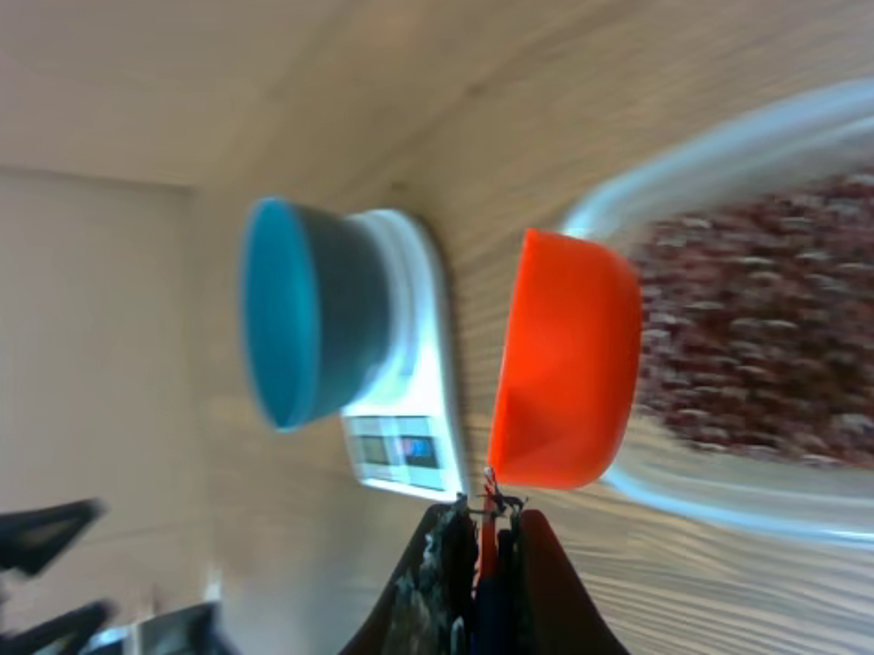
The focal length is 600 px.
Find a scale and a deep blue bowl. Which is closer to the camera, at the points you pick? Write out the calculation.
Scale: at (402, 422), depth ≈ 45.1 cm
Deep blue bowl: at (315, 315), depth ≈ 35.8 cm
Comparison: 35.8 < 45.1
Answer: deep blue bowl
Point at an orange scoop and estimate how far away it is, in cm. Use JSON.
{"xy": [573, 332], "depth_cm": 12.2}
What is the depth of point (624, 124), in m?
0.298
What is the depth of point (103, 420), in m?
1.014
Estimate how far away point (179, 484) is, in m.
1.087
